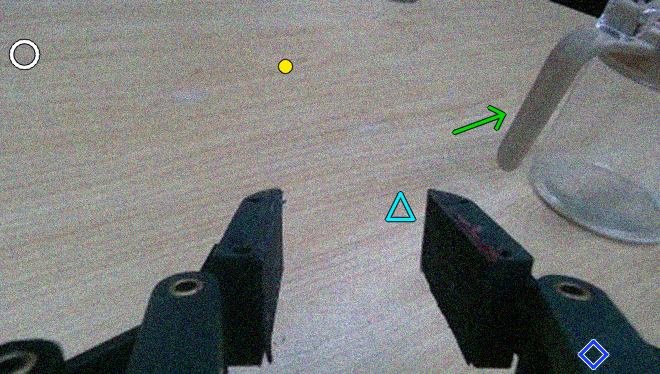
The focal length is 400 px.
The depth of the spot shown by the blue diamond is 54 mm.
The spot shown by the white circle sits 286 mm from the camera.
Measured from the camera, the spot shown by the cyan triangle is 207 mm away.
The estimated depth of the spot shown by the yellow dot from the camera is 320 mm.
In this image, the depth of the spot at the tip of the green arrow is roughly 301 mm.
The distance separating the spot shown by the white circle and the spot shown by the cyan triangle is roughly 293 mm.
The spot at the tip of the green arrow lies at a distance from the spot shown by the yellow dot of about 171 mm.
